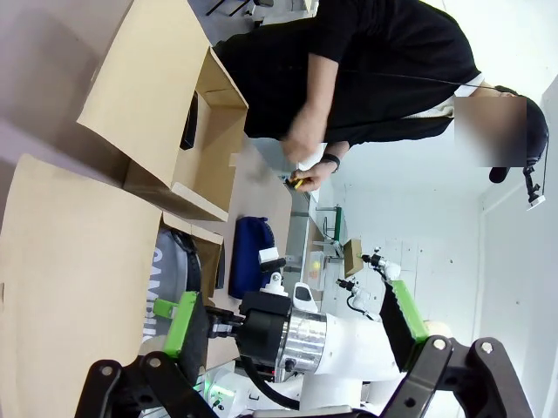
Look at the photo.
(1) Checking: how far is the surface at (524, 378) from my camera right now? (in centimeters) Format: JSON
Solution: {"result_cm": 178.6}
(2) Checking: how far is the surface at (405, 37) from my camera right now? (in centimeters) Format: JSON
Solution: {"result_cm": 60.9}
(3) Please verify whether the lens is less than 160 centimeters from the surface at (452, 169). Format: JSON
Solution: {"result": false}
